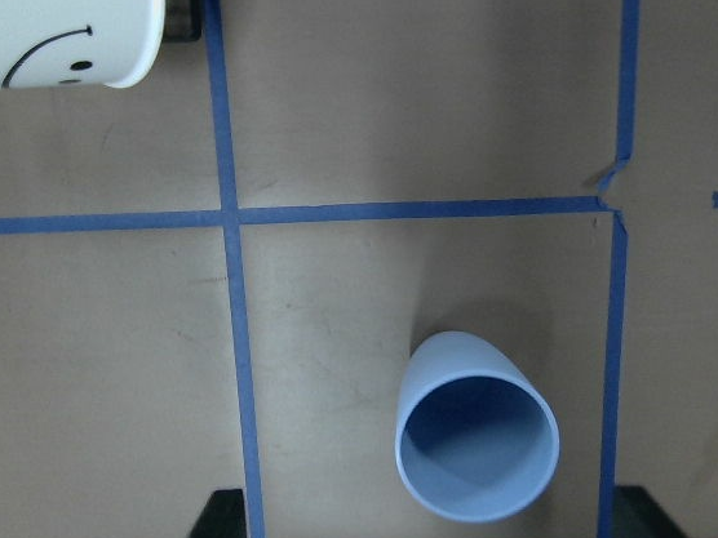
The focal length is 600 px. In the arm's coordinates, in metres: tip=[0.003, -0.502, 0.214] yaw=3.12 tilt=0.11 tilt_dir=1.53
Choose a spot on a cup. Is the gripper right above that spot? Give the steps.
Cup: pixel (475, 439)
Going straight down, the gripper lands at: (404, 294)
Gap right in the picture ≈ 0.042 m
Gap up in the picture ≈ -0.080 m
Picture right, in the arm's axes = (cos(yaw), sin(yaw)) = (cos(3.12), sin(3.12)) = (-1.000, 0.022)
Picture up, in the arm's axes = (-sin(yaw), cos(yaw)) = (-0.022, -1.000)
Move = gap right × picture right + gap up × picture up = 0.042 × (-1.000, 0.022) + (-0.080) × (-0.022, -1.000) = (-0.040, 0.081) m
Target = tip + move = (0.003, -0.502) + (-0.040, 0.081) = (-0.037, -0.421) m
Distance to move = √((-0.040)² + 0.081²) = 0.090 m
Lined up (within 0.02 m)? 0.090 ≥ 0.02, so no
